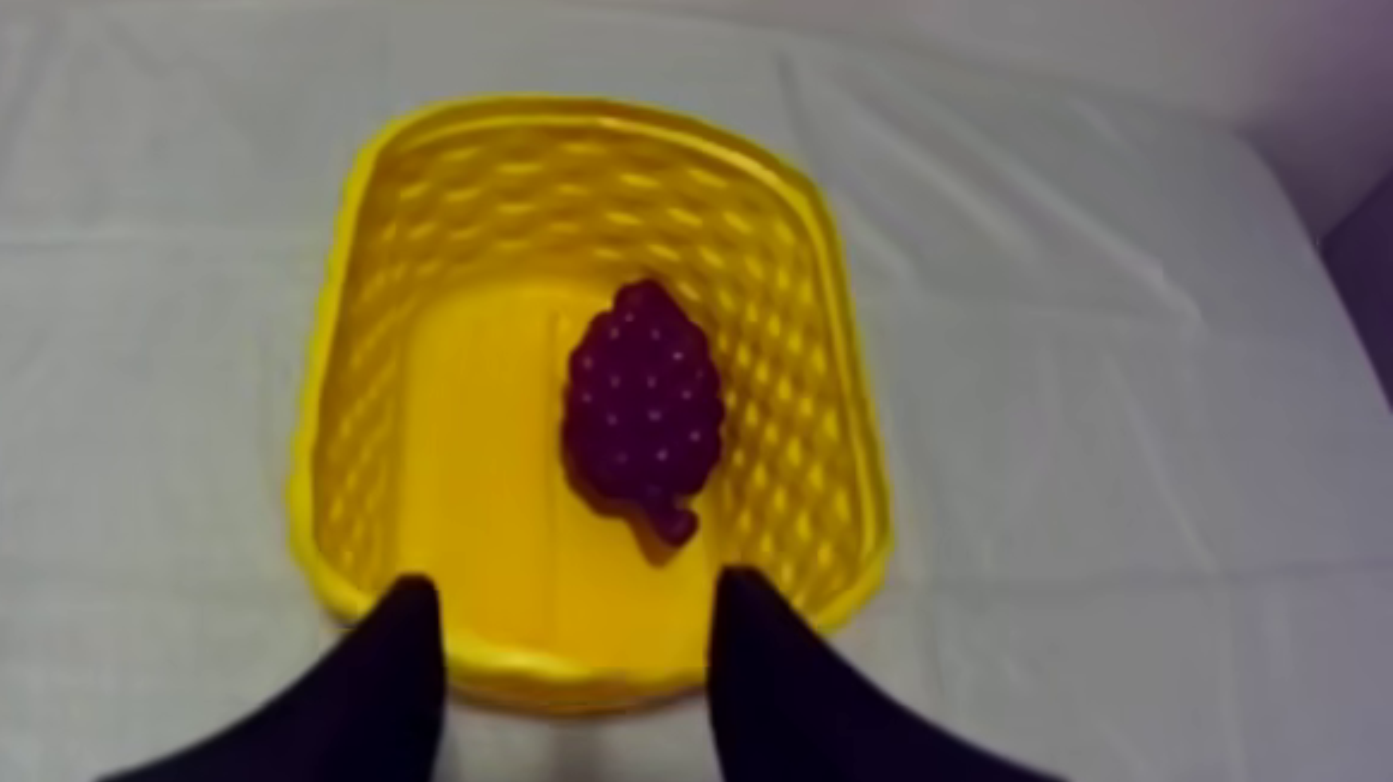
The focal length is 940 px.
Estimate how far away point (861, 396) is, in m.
0.302
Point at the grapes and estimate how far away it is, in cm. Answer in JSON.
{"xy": [641, 406], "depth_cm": 34.4}
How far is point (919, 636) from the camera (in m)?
0.365
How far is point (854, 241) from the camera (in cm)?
47.5
